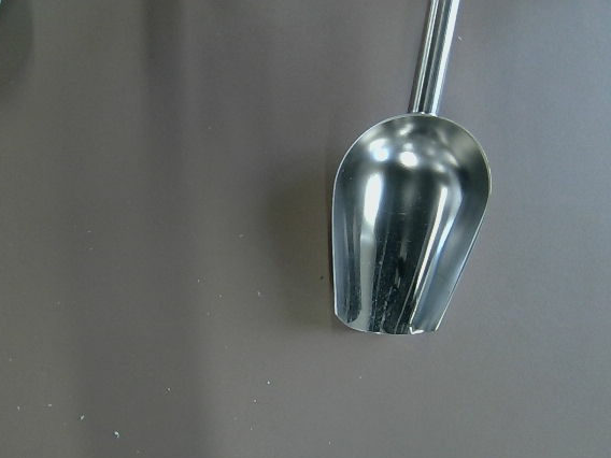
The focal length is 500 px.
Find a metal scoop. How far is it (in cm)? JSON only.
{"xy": [413, 182], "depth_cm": 32.0}
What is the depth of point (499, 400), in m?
0.35
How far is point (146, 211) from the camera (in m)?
0.35
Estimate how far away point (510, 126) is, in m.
0.35
